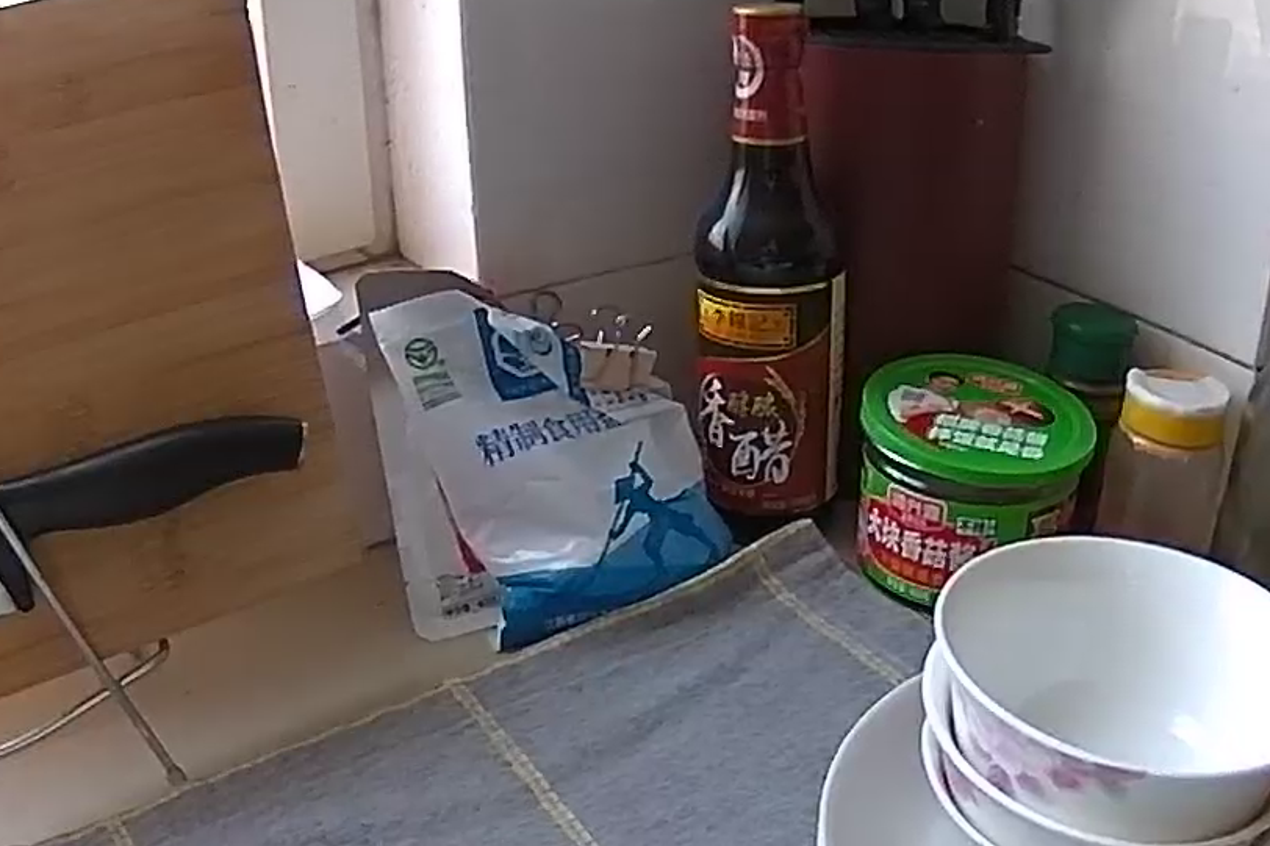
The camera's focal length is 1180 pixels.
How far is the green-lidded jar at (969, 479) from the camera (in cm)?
48.9
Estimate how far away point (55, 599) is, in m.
0.356
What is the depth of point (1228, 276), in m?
0.468
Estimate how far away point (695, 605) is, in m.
0.489
